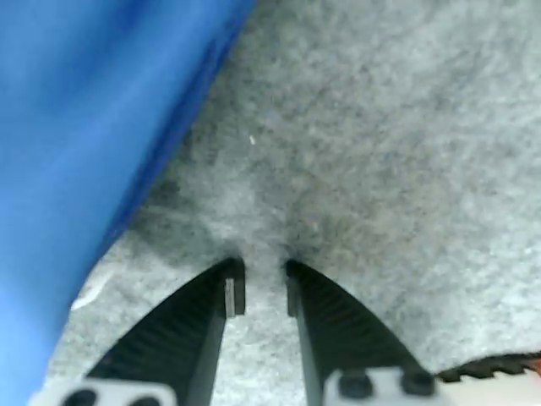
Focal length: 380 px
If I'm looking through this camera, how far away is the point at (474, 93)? 4.5 in.
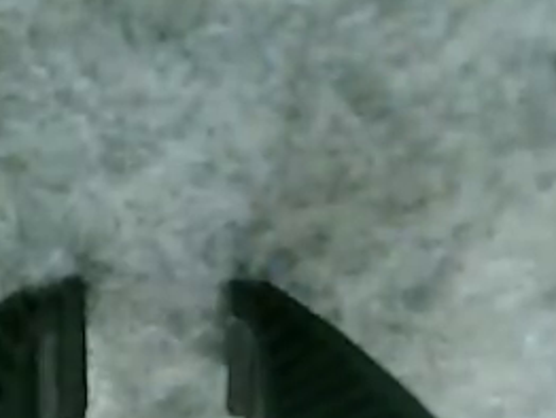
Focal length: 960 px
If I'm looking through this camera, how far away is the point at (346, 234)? 5.6 in.
